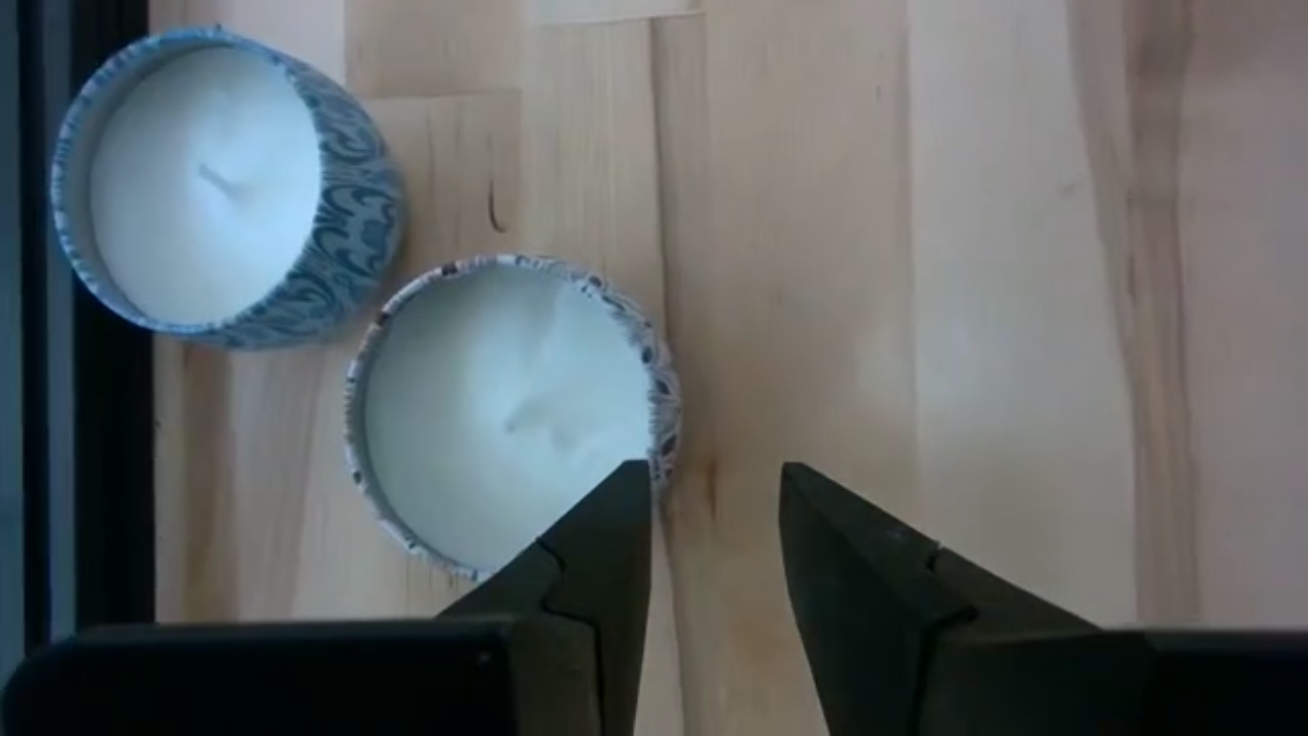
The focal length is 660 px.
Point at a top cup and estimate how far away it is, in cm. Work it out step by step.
Pixel: (229, 201)
Edges: (180, 336), (275, 49)
Apparent size = √((275 - 180)² + (336 - 49)²) = 302 px
Physical size ≈ 5.2 cm
Depth = focal length × physical size / apparent size = 660 × 5.2 / 302 = 11.4 cm
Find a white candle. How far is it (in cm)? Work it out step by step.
Pixel: (207, 166)
Edges: (187, 56), (224, 315)
Apparent size = √((224 - 187)² + (315 - 56)²) = 262 px
Physical size ≈ 4.4 cm
Depth = focal length × physical size / apparent size = 660 × 4.4 / 262 = 11.1 cm
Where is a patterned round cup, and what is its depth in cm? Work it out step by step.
Pixel: (330, 283)
Edges: (168, 333), (284, 55)
Apparent size = √((284 - 168)² + (333 - 55)²) = 301 px
Physical size ≈ 5.2 cm
Depth = focal length × physical size / apparent size = 660 × 5.2 / 301 = 11.4 cm
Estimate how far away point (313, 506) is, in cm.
14.7
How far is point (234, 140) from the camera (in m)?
0.111
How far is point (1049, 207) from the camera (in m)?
0.129
